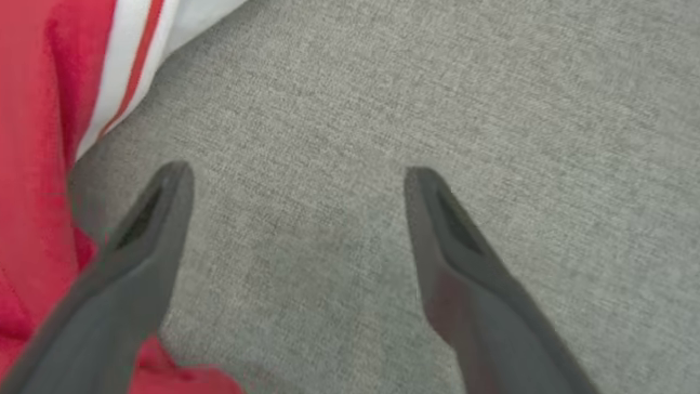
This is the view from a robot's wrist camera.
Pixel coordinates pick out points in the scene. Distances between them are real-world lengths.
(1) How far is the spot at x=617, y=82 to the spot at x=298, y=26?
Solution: About 10.5 centimetres.
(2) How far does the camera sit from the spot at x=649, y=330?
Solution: About 17.3 centimetres.
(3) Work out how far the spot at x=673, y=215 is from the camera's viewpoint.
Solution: About 17.6 centimetres.
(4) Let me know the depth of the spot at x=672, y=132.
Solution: About 17.8 centimetres.
